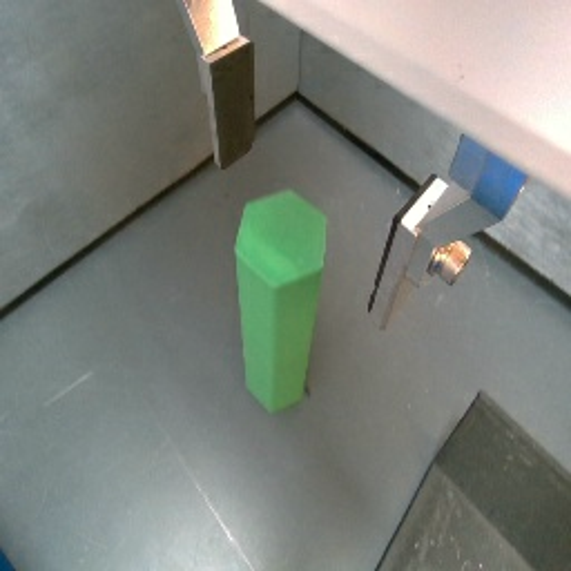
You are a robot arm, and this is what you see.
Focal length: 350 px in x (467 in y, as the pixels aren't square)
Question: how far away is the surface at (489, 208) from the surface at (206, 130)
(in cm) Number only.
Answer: 26.4

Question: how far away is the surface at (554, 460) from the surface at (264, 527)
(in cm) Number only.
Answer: 14.9

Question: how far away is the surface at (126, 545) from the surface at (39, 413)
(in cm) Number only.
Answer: 8.5

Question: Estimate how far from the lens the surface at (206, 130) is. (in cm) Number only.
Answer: 30.7

